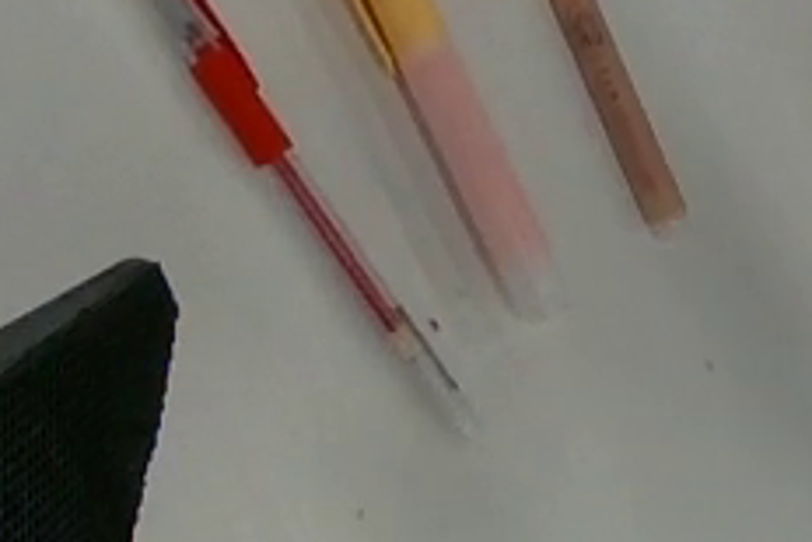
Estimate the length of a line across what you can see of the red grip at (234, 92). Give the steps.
True span ≈ 3.2 cm
Edges: (205, 49), (279, 160)
Apparent span = √((279 − 205)² + (160 − 49)²) = 133 px
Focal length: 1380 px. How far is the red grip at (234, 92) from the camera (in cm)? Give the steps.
Depth = focal length × true span / apparent span = 1380 × 3.2 / 133 = 33.2 cm
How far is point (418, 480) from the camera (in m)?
0.328
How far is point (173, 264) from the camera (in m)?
0.315
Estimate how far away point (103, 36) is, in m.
0.321
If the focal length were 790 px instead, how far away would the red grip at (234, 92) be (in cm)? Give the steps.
Depth = focal length × true span / apparent span = 790 × 3.2 / 133 = 19.0 cm
